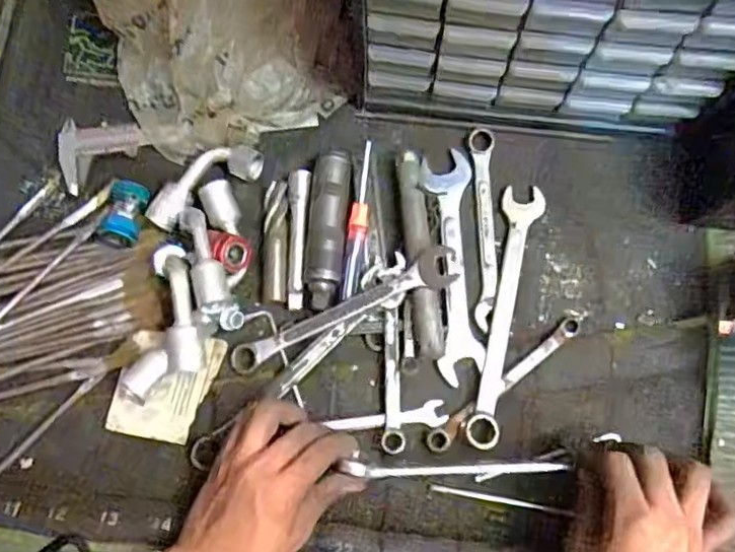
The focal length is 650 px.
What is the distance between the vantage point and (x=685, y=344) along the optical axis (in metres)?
0.550

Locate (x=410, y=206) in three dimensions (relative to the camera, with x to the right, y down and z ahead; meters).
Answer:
(0.036, -0.058, 0.548)

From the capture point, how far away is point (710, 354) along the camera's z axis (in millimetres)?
541

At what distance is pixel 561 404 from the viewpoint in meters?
0.530

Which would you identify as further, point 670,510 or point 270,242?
point 270,242

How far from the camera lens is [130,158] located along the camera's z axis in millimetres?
575

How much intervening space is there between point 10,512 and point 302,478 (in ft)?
0.757

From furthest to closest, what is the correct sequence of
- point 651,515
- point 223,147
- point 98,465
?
point 223,147, point 98,465, point 651,515

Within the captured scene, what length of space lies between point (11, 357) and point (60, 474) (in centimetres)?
10.5

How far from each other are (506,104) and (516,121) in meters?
0.022

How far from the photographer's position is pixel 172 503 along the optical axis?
502 mm

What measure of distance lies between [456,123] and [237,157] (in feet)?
0.640

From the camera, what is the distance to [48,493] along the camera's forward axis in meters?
0.499

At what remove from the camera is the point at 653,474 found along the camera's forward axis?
0.434 metres

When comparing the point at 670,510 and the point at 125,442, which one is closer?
the point at 670,510

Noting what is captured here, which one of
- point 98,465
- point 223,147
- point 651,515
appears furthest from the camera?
point 223,147

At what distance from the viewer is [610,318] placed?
0.553 meters

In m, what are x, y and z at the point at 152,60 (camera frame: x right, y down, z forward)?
(-0.186, -0.186, 0.564)

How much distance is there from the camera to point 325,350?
531mm

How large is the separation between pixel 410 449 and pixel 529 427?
0.097 metres

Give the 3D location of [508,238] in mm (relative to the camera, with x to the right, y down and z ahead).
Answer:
(121, -32, 563)

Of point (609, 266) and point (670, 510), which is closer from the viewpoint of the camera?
point (670, 510)

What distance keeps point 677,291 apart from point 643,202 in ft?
0.269
